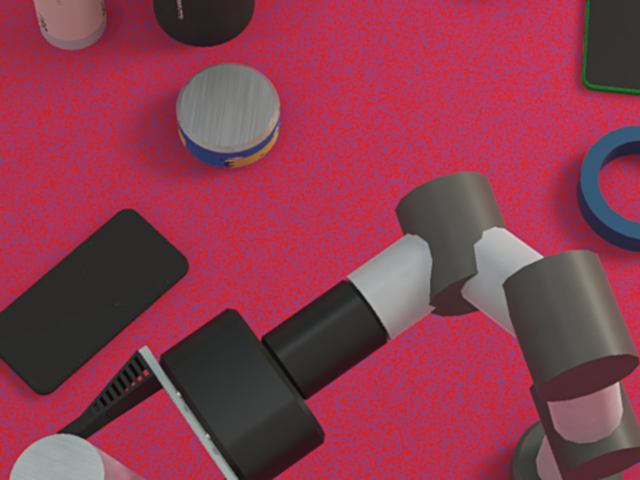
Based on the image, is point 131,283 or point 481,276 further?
point 131,283

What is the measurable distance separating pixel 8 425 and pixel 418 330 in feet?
1.076

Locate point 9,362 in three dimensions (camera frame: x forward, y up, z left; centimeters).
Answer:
(136.8, -9.5, 24.2)

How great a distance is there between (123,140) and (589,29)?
409 millimetres

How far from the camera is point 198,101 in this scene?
144.1cm

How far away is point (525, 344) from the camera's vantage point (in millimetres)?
1026

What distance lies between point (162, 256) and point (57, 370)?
0.411 feet

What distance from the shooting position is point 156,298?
1396mm

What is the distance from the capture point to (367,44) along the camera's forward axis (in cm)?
150.8

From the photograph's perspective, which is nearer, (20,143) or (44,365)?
(44,365)

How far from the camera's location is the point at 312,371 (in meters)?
1.064

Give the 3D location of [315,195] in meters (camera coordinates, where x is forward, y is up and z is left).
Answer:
(1.444, 0.037, 0.004)

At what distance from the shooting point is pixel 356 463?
1345 millimetres

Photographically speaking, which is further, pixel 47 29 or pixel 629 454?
pixel 47 29

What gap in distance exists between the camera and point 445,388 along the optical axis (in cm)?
137.3

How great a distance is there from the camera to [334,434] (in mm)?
1355

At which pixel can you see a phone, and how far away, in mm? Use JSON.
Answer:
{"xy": [87, 300], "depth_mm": 1392}

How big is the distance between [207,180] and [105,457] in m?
0.452
